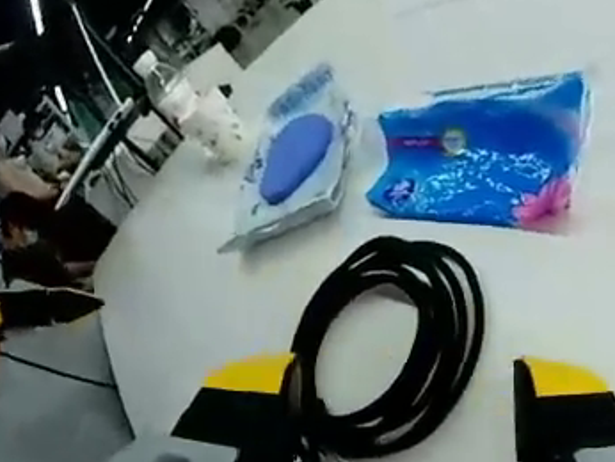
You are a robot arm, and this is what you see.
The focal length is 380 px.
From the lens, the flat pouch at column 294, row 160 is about 32.4 centimeters away.
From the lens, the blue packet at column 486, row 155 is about 18.7 centimeters away.
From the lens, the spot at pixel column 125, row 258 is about 55.2 centimeters away.
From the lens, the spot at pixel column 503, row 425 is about 11.3 centimeters away.
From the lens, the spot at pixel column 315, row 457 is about 14.5 centimeters away.
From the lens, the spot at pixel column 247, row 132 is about 46.2 centimeters away.
